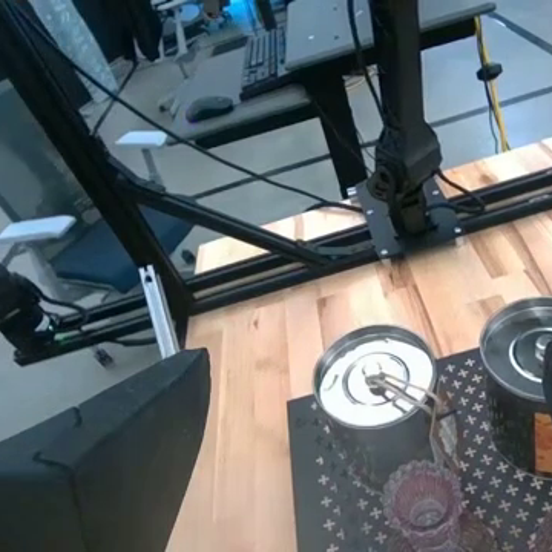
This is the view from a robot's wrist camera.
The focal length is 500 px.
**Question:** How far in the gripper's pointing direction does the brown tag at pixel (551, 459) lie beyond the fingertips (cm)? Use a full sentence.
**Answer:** To be level with the brown tag at pixel (551, 459), the gripper must still advance 14.6 centimeters.

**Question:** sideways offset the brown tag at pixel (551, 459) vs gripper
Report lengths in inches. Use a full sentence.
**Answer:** The lateral move that lines the hand up with the brown tag at pixel (551, 459) is 4.7 inches right.

